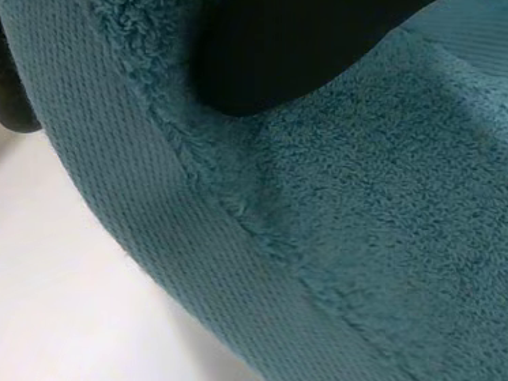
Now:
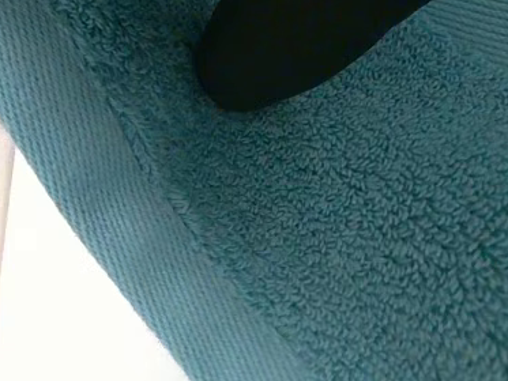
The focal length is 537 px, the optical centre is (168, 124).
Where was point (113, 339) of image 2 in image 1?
out of view
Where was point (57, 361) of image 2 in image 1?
out of view
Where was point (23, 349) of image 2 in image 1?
out of view
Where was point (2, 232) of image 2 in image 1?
out of view
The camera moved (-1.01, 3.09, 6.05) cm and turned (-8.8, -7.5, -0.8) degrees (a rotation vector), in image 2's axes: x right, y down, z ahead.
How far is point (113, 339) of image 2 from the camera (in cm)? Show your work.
In image 1: out of view, so can't triangulate
Depth by eye: about 23.5 cm
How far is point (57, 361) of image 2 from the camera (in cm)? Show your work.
In image 1: out of view, so can't triangulate
Depth by eye: about 25.8 cm
